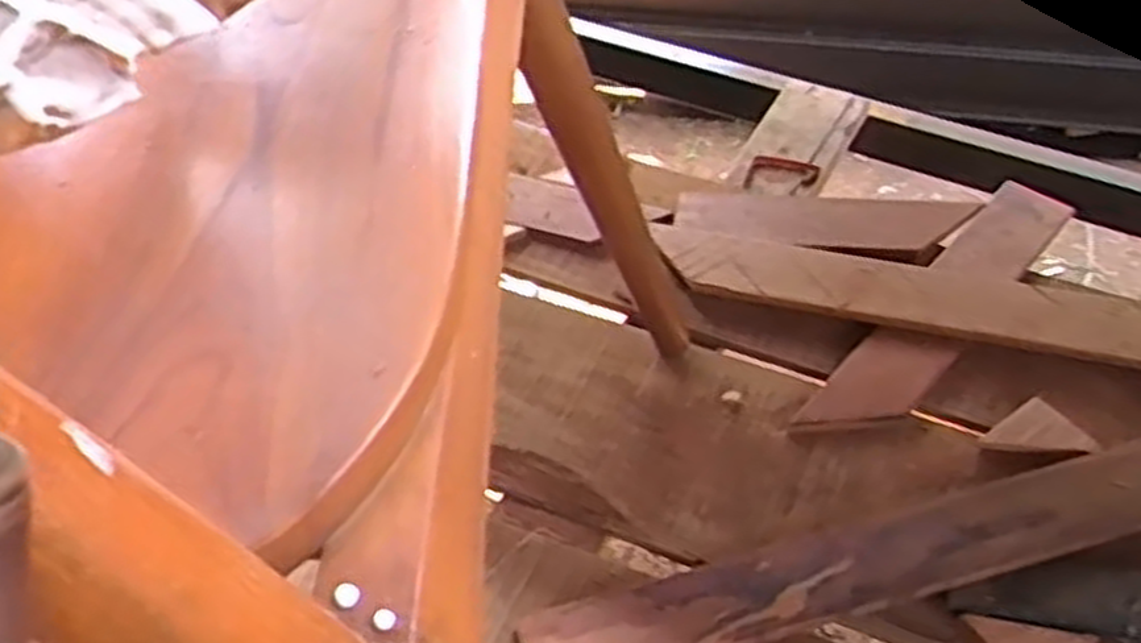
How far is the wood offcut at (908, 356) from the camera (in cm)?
91.7
